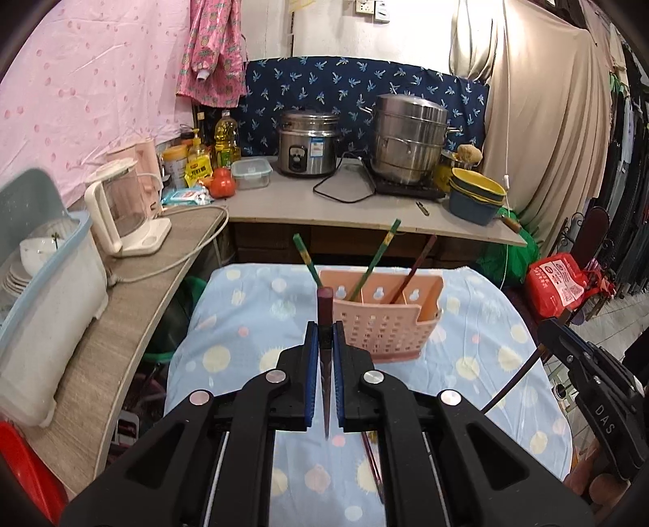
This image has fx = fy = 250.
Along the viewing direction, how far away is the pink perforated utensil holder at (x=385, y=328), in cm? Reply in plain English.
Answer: Along the camera's viewing axis, the pink perforated utensil holder at (x=385, y=328) is 34.1 cm out.
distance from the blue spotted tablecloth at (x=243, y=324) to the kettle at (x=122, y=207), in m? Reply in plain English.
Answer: Going straight from the blue spotted tablecloth at (x=243, y=324) to the kettle at (x=122, y=207) covers 0.509 m.
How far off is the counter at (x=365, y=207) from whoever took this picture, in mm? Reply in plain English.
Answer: The distance between the lens and the counter at (x=365, y=207) is 790 mm.
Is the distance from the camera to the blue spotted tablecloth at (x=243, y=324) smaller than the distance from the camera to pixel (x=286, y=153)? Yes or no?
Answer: yes
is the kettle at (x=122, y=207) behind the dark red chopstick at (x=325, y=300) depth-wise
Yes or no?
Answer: yes
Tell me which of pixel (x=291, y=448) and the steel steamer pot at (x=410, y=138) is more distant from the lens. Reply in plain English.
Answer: Checking pixel (x=291, y=448) against the steel steamer pot at (x=410, y=138), the farther from the camera turns out to be the steel steamer pot at (x=410, y=138).
